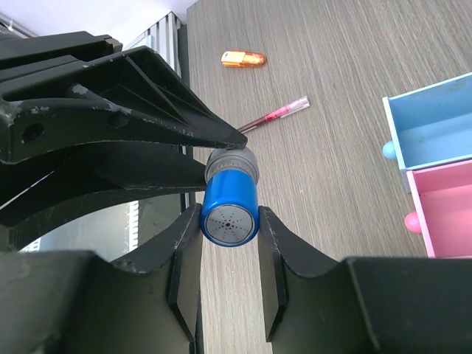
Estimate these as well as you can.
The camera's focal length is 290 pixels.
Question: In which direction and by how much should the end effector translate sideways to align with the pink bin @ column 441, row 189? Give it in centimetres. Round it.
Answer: 21 to the right

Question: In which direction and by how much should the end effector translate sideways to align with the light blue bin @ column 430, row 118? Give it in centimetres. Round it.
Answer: 20 to the right

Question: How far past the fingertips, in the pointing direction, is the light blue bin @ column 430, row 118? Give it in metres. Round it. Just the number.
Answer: 0.15

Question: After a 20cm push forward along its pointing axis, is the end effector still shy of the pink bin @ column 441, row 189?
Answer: No

